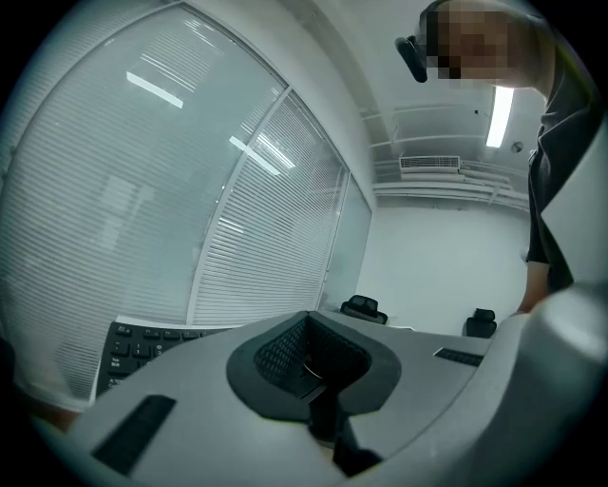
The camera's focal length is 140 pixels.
How much is the distance from pixel 235,203 to pixel 428,167 in centimeters? 232 cm
Estimate the distance from the camera to pixel 360,152. Answer in centimeters. 166 cm
In this image, is pixel 232,243 over 40 cm away from the camera? Write 1 for yes and 0 for no. 1
If you measured straight from pixel 375,207 to pixel 313,188 with a ruler, what would you get in centimeters? 169 cm
is pixel 235,203 further away than 40 cm from cam
Write 1 for yes and 0 for no. 1
camera to pixel 375,207 distance pls
Answer in centimeters. 230 cm
